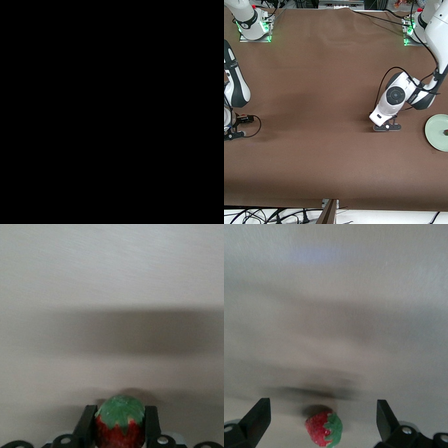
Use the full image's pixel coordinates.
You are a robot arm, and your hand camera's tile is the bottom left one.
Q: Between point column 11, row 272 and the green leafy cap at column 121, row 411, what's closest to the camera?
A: The green leafy cap at column 121, row 411.
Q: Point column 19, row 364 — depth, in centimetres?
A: 17.5 cm.
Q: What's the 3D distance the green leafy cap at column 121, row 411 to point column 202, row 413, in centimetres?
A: 6.0 cm.
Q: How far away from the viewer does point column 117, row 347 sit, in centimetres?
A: 16.2 cm.
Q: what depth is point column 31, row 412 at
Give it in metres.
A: 0.180 m.
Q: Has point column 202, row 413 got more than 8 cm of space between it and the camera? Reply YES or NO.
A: YES.
